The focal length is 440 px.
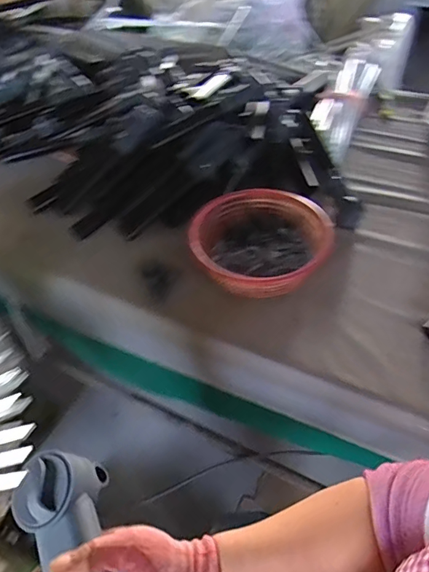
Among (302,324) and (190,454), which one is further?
(190,454)

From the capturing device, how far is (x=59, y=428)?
1.498 metres

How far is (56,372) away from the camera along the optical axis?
148.8 centimetres

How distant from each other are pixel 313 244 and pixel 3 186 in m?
0.910

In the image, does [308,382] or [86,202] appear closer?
[308,382]

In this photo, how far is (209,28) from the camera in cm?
212.4

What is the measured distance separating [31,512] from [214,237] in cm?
71.9

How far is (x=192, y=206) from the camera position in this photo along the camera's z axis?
3.711ft

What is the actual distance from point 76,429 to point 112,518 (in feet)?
1.041

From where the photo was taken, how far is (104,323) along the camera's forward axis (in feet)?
3.498

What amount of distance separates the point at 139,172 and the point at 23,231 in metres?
0.339

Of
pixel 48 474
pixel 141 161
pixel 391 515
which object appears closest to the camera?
pixel 391 515

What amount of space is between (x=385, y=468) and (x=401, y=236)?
793mm

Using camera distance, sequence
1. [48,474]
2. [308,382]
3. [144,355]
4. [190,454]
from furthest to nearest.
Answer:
[190,454] > [144,355] > [308,382] > [48,474]

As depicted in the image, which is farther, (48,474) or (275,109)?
(275,109)

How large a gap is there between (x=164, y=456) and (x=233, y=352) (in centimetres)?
70.5

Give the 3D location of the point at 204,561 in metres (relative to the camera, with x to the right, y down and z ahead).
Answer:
(-0.008, 0.229, 0.369)

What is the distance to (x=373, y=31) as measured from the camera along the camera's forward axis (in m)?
1.928

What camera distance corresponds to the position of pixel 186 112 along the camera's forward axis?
1276 millimetres

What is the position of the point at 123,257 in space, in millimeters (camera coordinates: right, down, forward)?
(-217, -70, 1064)

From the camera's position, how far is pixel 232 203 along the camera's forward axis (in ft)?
3.378

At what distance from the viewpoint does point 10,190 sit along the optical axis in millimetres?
1264

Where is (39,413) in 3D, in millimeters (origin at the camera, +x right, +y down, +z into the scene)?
(-581, 423, 1498)
